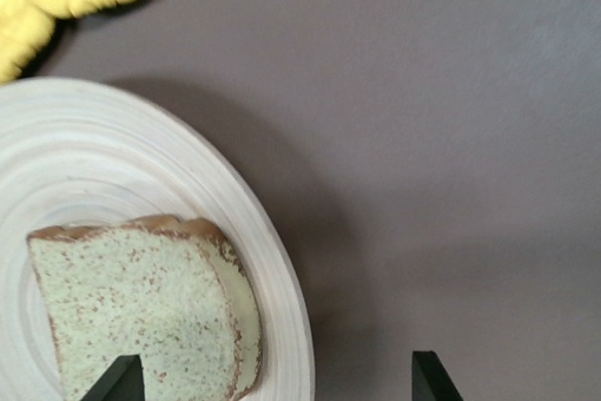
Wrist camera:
| vertical aim offset for the plate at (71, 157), gripper frame | up 2.7 in |
| the bread lateral side relative to the gripper | left |
| the plate forward distance from tips along the gripper's axis | 4.4 in |
| fingertips to the bread along approach axis | 3.6 in |
| the plate sideways distance from gripper | left 5.0 in |
